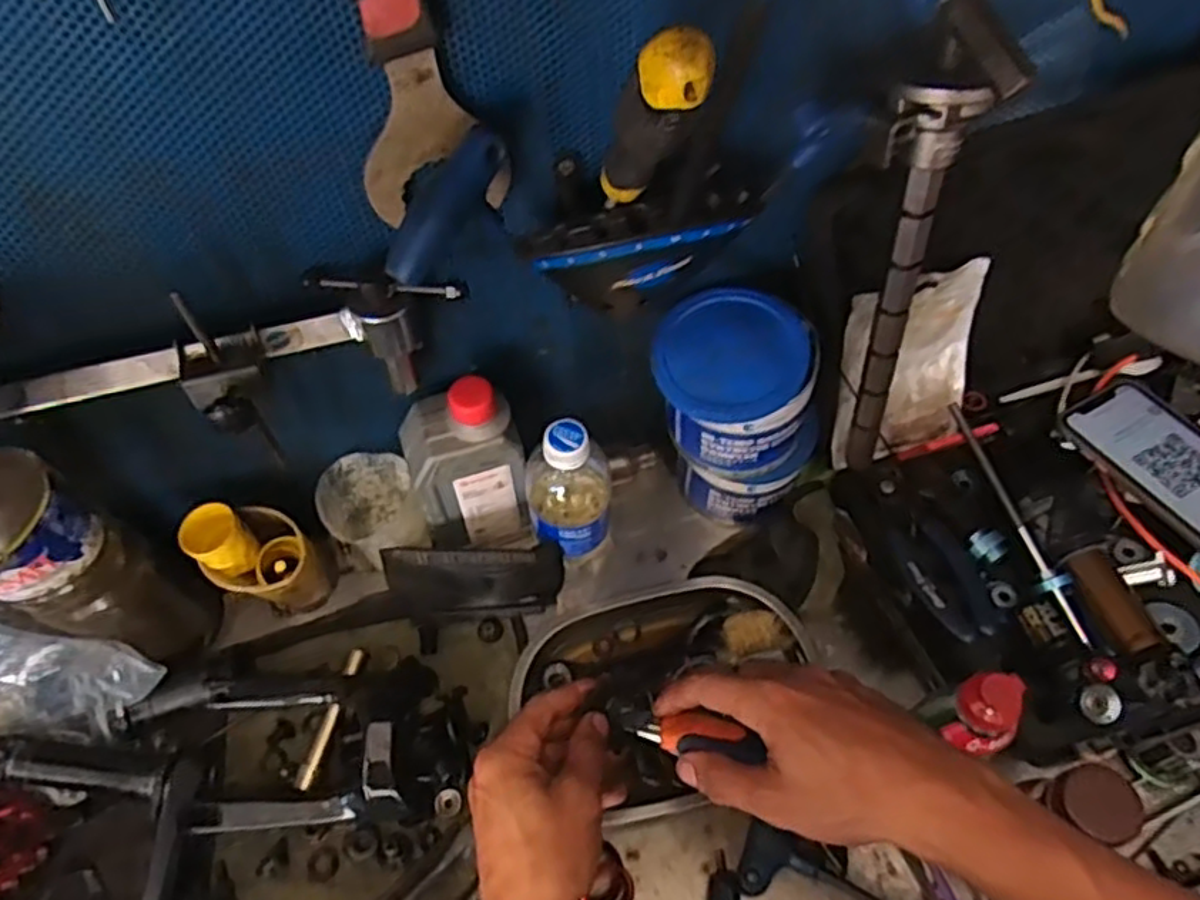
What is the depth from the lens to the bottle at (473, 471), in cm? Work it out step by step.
Edges: (460, 377), (513, 546)
True size across the view ≈ 13.1 cm
Size in pixels = √((513 − 460)² + (546 − 377)²) = 177 px
Focal length ≈ 800 px
Distance from the camera = focal length × true size ÷ size in pixels = 800 × 13.1 ÷ 177 = 59.2 cm
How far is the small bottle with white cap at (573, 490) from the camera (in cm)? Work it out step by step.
Edges: (569, 417), (569, 563)
True size across the view ≈ 10.6 cm
Size in pixels = 563 − 417 = 146 px
Distance from the camera = focal length × true size ÷ size in pixels = 800 × 10.6 ÷ 146 = 58.1 cm
